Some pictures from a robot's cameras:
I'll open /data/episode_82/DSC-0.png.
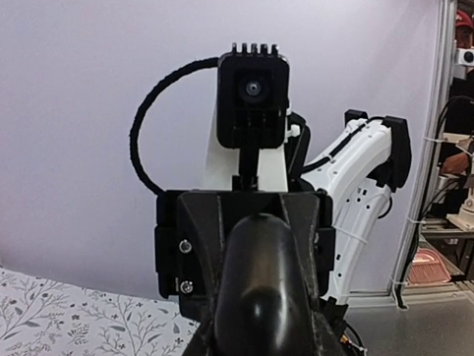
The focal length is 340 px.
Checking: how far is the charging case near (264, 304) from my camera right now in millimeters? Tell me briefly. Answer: 71 mm.
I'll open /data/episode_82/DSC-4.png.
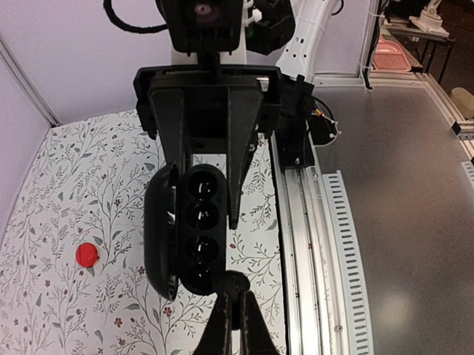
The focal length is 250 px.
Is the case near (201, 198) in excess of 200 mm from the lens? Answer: No.
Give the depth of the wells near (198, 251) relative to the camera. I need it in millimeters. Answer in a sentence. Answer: It's about 119 mm away.
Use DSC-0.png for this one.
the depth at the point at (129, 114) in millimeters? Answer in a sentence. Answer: It's about 630 mm away.
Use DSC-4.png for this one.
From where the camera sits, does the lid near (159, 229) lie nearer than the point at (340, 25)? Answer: Yes.
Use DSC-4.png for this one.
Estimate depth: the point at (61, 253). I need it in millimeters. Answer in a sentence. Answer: Its depth is about 431 mm.
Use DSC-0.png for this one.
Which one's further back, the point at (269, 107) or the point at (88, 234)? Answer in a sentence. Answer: The point at (88, 234) is farther.
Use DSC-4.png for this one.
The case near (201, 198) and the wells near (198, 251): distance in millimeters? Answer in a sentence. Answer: I get 26 mm.
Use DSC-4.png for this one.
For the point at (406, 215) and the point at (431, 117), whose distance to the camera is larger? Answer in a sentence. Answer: The point at (431, 117) sits farther back.
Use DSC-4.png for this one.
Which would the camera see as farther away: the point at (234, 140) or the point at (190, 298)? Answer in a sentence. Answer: I think the point at (190, 298).
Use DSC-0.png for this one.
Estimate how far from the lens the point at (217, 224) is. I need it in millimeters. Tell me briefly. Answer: Somewhere near 147 mm.
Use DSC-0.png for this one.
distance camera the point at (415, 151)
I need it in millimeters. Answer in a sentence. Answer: I'd say 635 mm.
